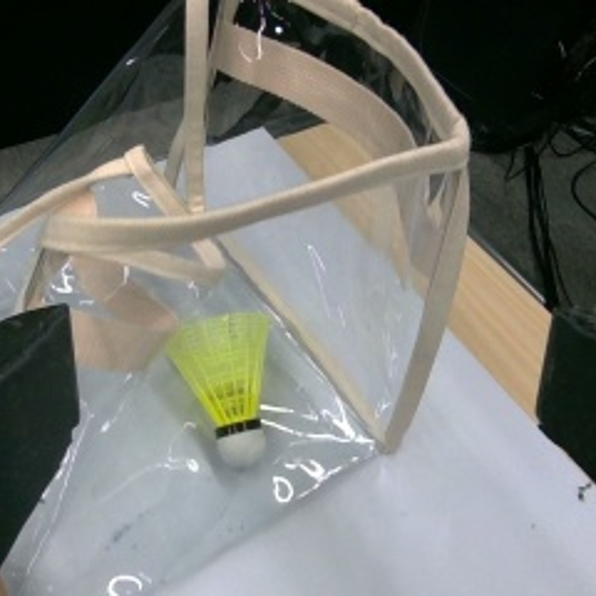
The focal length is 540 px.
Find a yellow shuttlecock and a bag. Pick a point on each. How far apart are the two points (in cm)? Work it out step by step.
Yellow shuttlecock: pixel (217, 346), depth ~ 29.7 cm
Bag: pixel (234, 212), depth ~ 15.0 cm
Offset across the image ~ 5.3 cm
Depth offset = 29.7 - 15.0 = 14.7 cm
Straight-line distance = sqrt(offset across the image**2 + depth offset**2) = sqrt(5.3**2 + 14.7**2) = 15.6 cm
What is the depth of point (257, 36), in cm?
28.1
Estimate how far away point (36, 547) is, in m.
0.269
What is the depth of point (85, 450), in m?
0.302
